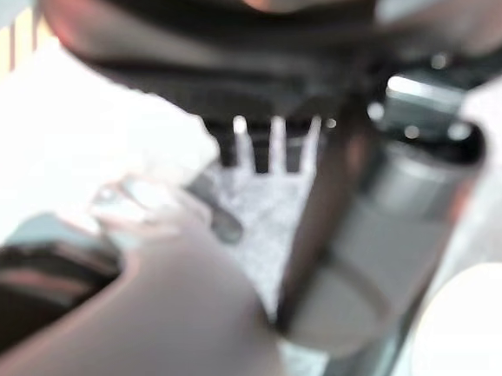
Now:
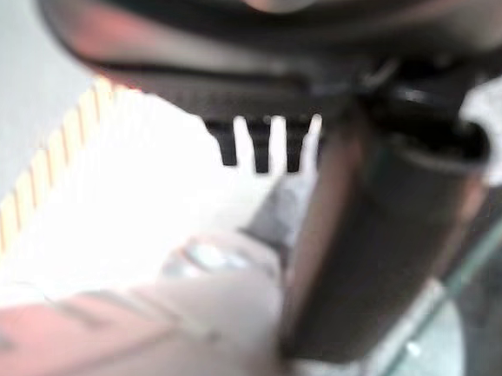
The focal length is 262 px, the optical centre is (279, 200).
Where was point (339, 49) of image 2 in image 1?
on the gripper
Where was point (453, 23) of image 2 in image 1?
on the gripper
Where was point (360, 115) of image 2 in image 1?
on the gripper
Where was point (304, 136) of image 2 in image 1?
on the gripper
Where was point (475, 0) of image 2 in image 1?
on the gripper
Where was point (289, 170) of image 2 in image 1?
on the gripper
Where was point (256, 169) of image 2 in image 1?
on the gripper
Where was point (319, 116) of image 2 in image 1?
on the gripper
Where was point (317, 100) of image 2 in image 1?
on the gripper
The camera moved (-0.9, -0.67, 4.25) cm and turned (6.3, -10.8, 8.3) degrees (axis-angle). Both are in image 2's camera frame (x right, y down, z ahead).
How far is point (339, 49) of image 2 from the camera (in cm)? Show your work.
Match in image 1: it moves with the camera, so can't triangulate
Depth by eye: about 4.3 cm
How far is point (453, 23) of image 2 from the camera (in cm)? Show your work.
Match in image 1: it moves with the camera, so can't triangulate
Depth by eye: about 3.9 cm
